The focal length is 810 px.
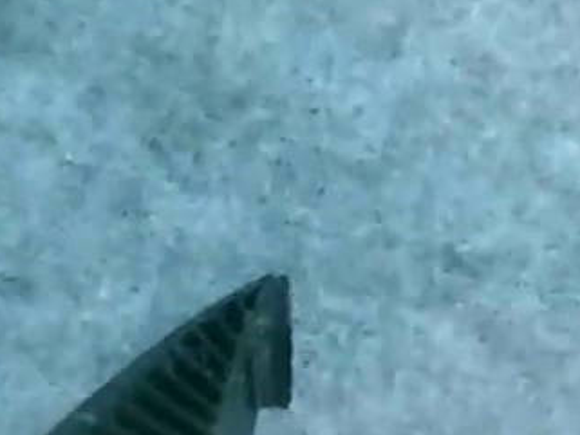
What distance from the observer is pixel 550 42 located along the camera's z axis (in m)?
0.119

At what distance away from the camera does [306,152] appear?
0.397 feet

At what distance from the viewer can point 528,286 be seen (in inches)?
4.85

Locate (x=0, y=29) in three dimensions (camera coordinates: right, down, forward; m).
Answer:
(-0.041, -0.027, 0.120)

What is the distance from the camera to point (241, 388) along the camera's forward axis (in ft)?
0.340

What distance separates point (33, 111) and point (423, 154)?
0.188 ft

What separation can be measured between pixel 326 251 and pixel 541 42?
45mm

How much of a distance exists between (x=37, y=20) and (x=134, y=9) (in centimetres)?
1.4

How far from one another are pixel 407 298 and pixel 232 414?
36 millimetres

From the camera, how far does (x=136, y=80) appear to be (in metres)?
0.120

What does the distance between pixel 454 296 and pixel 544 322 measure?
1.5cm

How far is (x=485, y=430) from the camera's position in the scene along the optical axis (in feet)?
0.414

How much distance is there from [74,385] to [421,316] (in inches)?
2.06

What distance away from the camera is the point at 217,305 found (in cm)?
11.4

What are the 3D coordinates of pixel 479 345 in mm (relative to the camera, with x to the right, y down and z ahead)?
(29, 20, 124)

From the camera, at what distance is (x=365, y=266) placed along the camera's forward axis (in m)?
0.123

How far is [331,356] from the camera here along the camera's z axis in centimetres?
12.5

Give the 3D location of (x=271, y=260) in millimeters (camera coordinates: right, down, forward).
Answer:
(-3, 6, 123)
